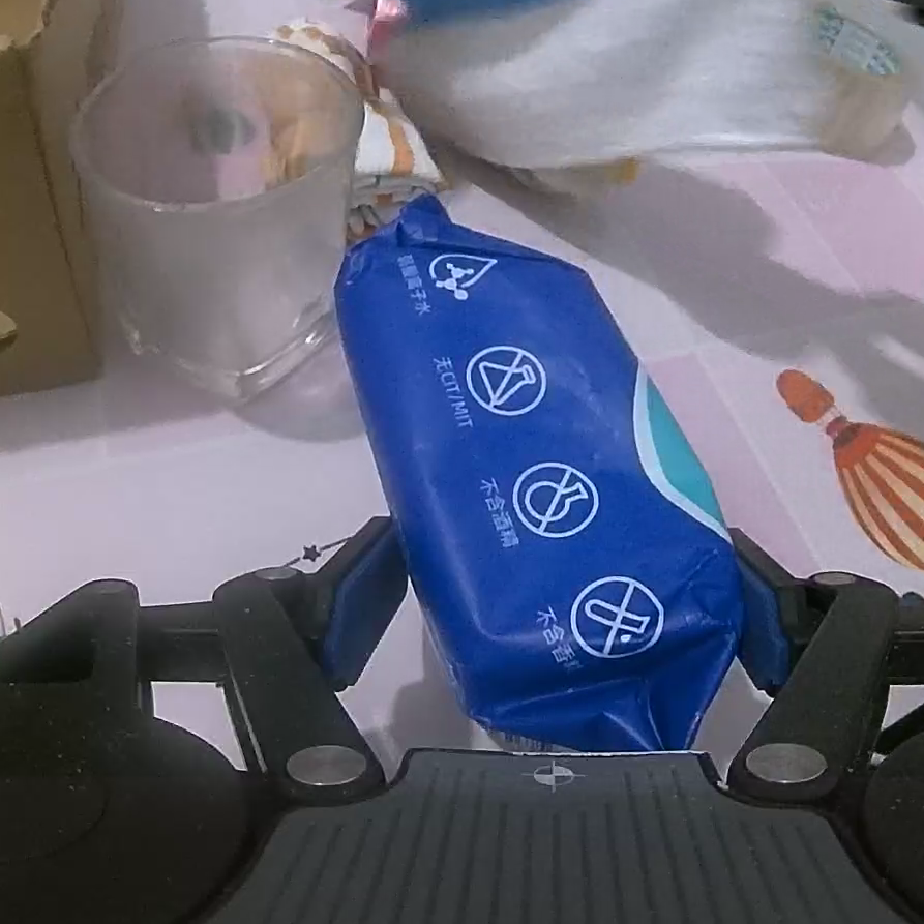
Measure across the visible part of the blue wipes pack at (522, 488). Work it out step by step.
Physical size ≈ 5.1 cm
Endpoints: (403, 550), (672, 413)
Apparent size = √((672 − 403)² + (550 − 413)²) = 302 px
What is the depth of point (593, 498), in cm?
11.7
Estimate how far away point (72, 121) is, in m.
0.169
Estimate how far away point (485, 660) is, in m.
0.103
